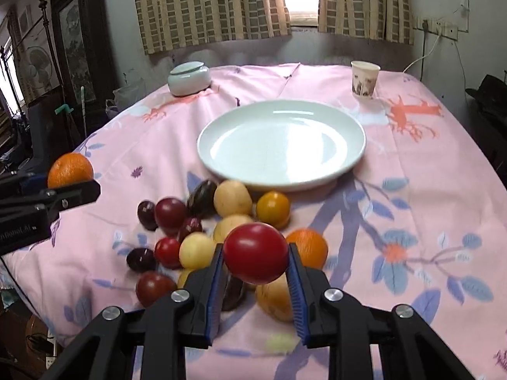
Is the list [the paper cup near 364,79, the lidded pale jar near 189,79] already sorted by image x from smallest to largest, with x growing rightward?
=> No
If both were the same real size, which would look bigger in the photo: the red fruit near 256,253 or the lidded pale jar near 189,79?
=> The red fruit
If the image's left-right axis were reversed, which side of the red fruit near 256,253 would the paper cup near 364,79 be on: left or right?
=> Left
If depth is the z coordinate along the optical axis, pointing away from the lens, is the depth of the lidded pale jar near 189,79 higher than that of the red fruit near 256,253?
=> Yes
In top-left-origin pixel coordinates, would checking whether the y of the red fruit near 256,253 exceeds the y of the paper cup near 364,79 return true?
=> Yes
